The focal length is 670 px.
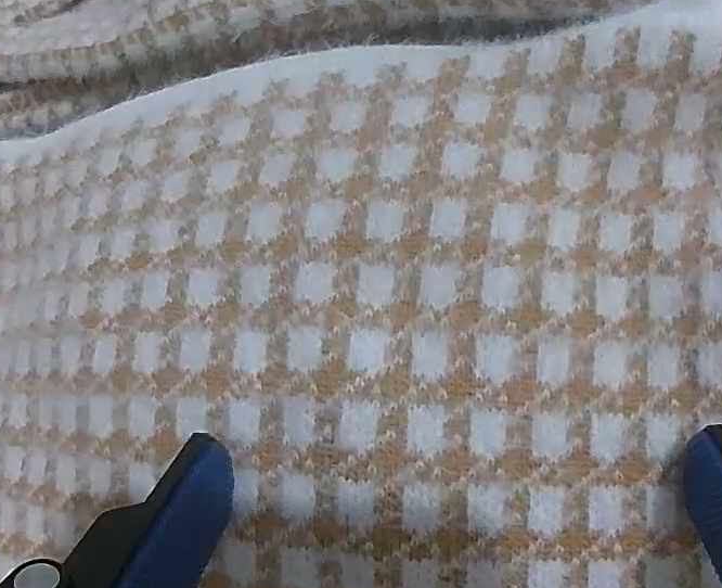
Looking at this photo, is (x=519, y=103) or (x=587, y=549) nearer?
(x=587, y=549)

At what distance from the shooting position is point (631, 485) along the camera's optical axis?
0.106 metres

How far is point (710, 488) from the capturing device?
0.298 feet

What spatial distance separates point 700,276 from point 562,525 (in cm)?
5.4

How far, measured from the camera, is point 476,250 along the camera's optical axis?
12.5cm

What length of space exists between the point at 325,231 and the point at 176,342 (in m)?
0.041

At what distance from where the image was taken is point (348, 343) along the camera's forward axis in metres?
0.127

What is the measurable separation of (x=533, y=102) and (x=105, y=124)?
0.372 ft

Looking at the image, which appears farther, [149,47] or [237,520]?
[149,47]

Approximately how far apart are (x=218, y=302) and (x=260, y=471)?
36mm

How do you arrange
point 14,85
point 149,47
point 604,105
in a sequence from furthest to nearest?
point 14,85, point 149,47, point 604,105

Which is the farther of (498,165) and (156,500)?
(498,165)

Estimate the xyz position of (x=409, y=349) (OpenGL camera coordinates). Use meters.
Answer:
(0.009, -0.010, -0.123)

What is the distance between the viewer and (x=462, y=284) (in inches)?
4.86

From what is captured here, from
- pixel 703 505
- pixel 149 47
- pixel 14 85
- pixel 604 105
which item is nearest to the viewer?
pixel 703 505

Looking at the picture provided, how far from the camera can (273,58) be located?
0.155 meters

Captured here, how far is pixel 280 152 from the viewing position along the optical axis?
0.141m

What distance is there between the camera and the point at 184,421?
0.133 m

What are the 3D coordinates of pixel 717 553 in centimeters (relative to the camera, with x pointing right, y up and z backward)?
(5.5, -4.2, -8.7)

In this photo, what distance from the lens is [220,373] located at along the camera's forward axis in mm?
133

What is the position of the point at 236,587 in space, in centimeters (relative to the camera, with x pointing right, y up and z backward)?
(-2.7, -5.9, -12.3)

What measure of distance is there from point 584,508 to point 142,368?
0.096 meters

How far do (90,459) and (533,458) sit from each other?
0.099 meters
